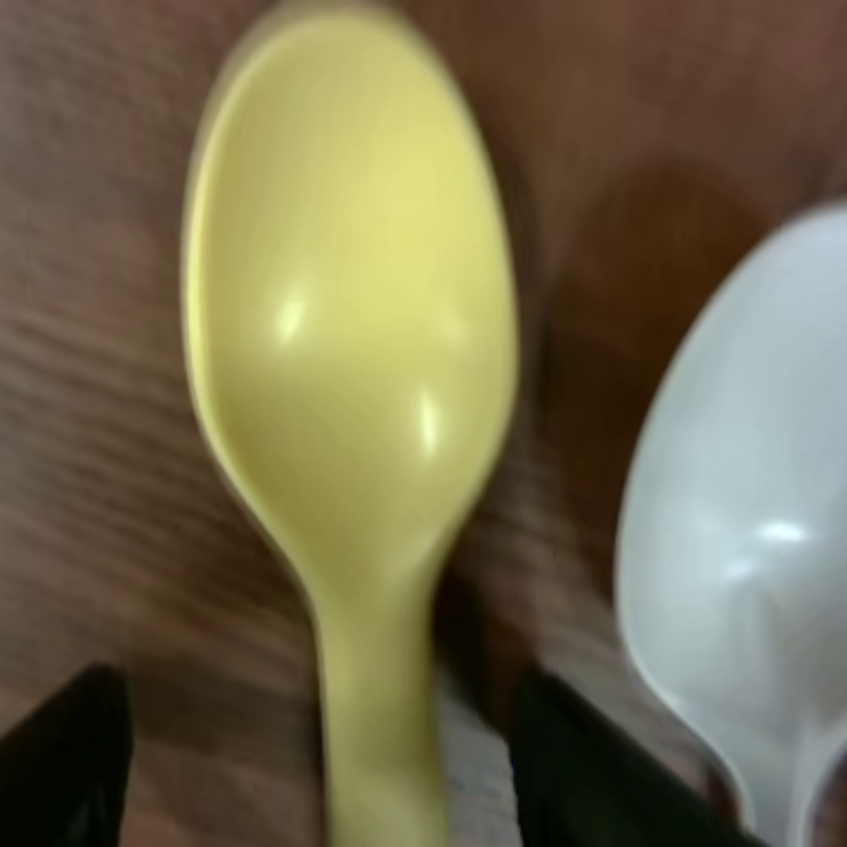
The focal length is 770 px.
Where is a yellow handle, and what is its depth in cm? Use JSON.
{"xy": [386, 796], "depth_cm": 9.3}
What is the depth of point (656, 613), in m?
0.084
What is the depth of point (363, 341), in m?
0.077
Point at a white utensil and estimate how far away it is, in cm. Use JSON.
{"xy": [812, 481], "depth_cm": 7.9}
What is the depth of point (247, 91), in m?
0.072
